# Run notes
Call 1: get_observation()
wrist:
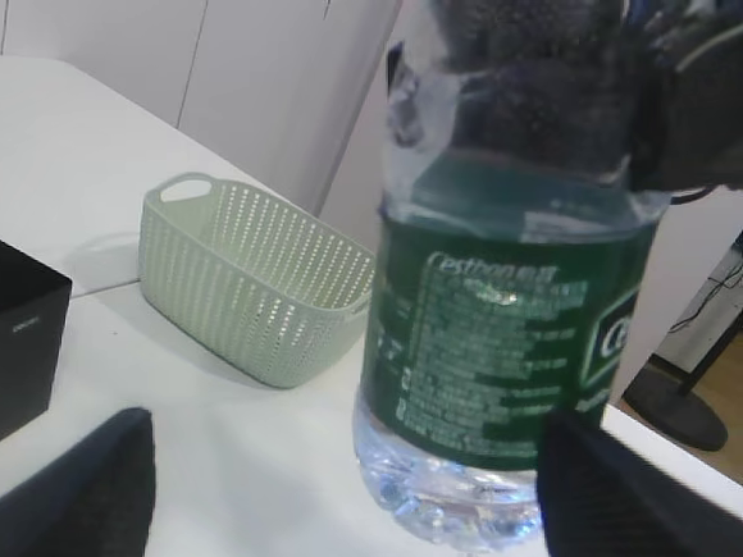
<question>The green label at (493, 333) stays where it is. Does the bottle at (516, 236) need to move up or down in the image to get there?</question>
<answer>down</answer>
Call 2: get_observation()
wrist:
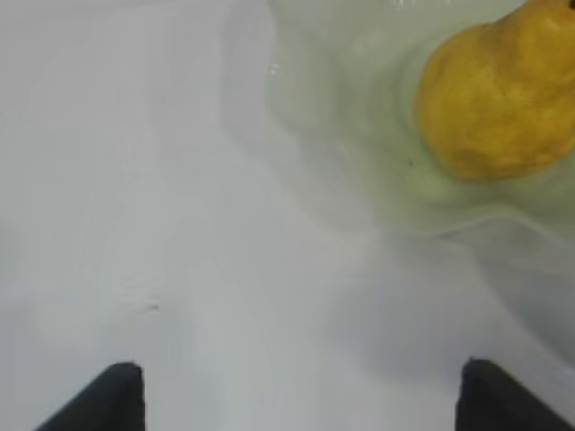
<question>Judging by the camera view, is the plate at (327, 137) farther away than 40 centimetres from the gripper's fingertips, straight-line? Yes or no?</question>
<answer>no</answer>
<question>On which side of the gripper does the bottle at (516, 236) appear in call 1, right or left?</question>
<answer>right</answer>
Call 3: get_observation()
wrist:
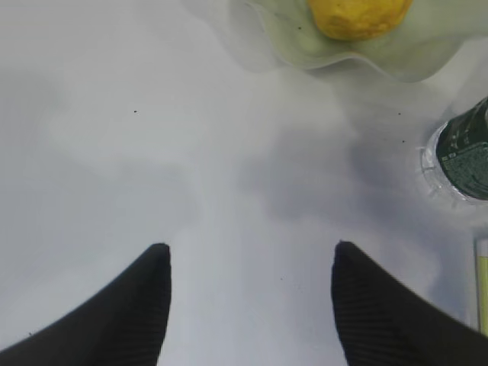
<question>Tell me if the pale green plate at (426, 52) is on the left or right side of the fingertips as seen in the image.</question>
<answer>right</answer>
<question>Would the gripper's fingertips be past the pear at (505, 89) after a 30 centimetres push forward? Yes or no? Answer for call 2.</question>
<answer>yes</answer>
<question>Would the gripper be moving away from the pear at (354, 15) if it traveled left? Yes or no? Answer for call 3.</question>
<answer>yes</answer>
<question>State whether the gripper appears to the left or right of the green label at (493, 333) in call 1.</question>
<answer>left</answer>
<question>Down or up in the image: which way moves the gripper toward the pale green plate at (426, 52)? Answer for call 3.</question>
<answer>up</answer>
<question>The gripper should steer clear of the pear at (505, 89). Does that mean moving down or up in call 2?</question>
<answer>down</answer>
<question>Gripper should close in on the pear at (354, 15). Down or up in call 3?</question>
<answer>up</answer>
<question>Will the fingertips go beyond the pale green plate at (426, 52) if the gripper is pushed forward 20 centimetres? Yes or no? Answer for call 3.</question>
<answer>yes</answer>
